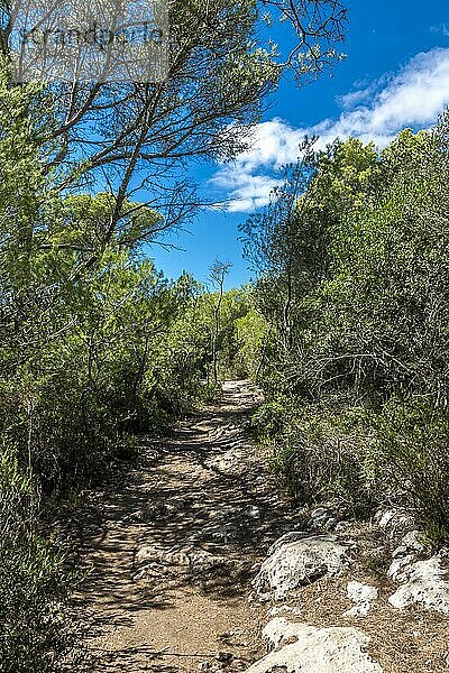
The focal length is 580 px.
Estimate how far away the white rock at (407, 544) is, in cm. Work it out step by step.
Edges: (392, 552), (426, 552)
Real size ≈ 25.0 cm
Size in the image = 426 − 392 = 34 px
Distance from the camera = focal length × real size ÷ size in the image = 580 × 25.0 ÷ 34 = 426.5 cm
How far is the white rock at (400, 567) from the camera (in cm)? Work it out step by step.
Edges: (407, 555), (394, 581)
Real size ≈ 21.3 cm
Size in the image = √((407 − 394)² + (581 − 555)²) = 29 px
Distance from the camera = focal length × real size ÷ size in the image = 580 × 21.3 ÷ 29 = 426.0 cm
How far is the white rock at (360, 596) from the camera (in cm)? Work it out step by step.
Edges: (356, 581), (356, 617)
Real size ≈ 24.8 cm
Size in the image = 617 − 581 = 36 px
Distance from the camera = focal length × real size ÷ size in the image = 580 × 24.8 ÷ 36 = 399.6 cm
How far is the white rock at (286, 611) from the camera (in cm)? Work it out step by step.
Edges: (267, 611), (301, 610)
Real size ≈ 24.3 cm
Size in the image = √((301 − 267)² + (611 − 610)²) = 34 px
Distance from the camera = focal length × real size ÷ size in the image = 580 × 24.3 ÷ 34 = 414.5 cm
